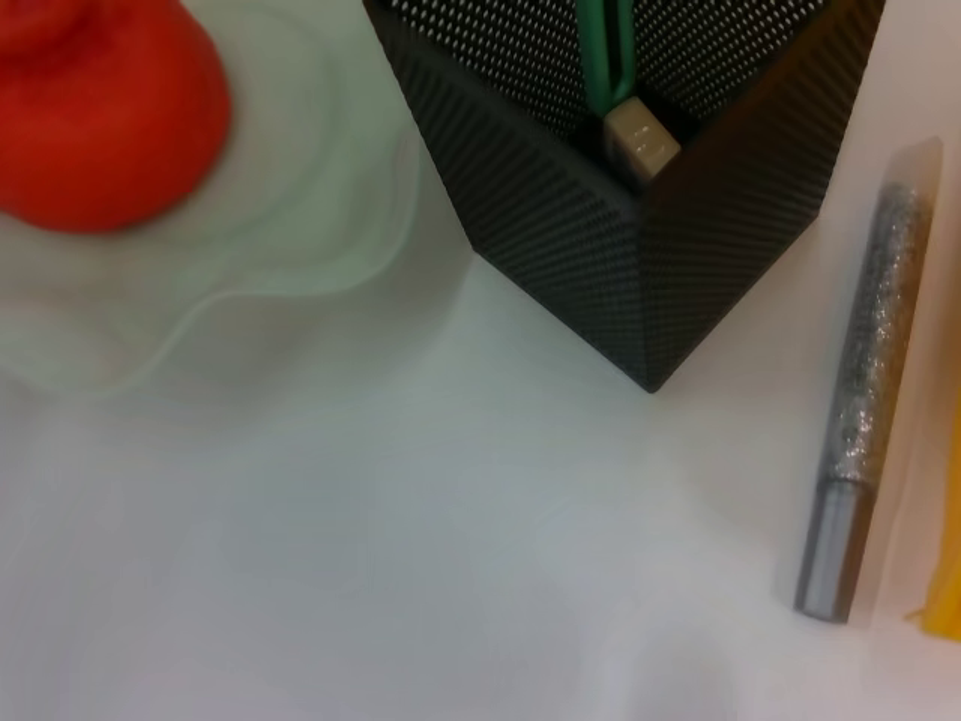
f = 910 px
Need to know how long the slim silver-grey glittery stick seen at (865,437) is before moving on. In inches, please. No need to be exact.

5 in.

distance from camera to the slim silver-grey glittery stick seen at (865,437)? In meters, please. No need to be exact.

0.23 m.

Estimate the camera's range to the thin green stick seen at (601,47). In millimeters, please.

229 mm.

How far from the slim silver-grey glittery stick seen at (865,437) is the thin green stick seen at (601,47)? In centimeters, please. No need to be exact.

12 cm.

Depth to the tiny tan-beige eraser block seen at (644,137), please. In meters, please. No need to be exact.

0.25 m.

